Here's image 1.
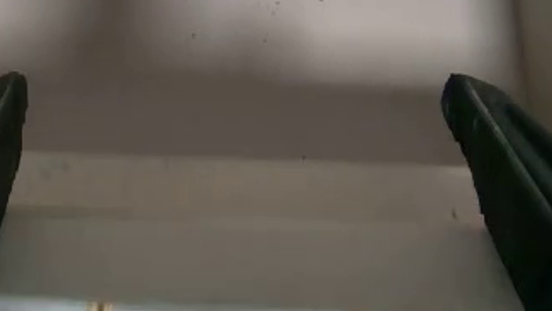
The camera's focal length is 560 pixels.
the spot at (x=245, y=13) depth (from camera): 11.7 in
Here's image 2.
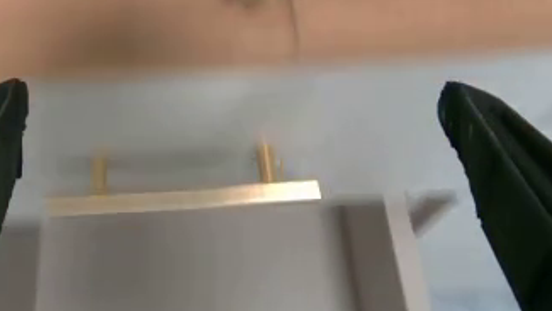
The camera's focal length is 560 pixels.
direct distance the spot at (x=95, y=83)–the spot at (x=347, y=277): 16.6 in
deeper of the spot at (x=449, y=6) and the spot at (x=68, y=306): the spot at (x=68, y=306)
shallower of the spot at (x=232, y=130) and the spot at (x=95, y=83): the spot at (x=95, y=83)
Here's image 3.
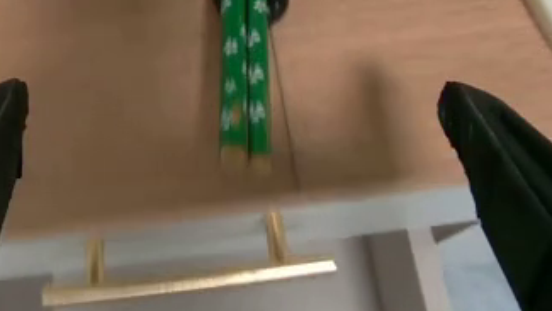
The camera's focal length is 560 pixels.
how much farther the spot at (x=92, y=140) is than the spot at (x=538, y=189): 3.1 in
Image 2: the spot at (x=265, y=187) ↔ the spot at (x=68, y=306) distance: 12.4 in
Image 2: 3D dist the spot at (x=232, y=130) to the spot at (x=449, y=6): 4.1 in
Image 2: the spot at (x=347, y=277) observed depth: 22.5 in
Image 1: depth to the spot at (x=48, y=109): 10.6 in
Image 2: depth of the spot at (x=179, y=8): 8.3 in
